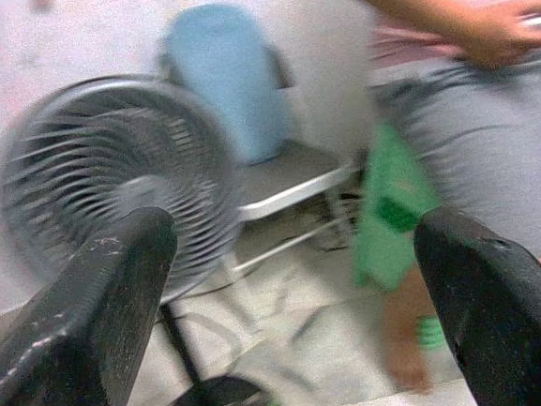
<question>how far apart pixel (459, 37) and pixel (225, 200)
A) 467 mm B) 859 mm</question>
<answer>A</answer>
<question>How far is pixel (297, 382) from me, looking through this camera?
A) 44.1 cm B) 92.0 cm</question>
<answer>B</answer>
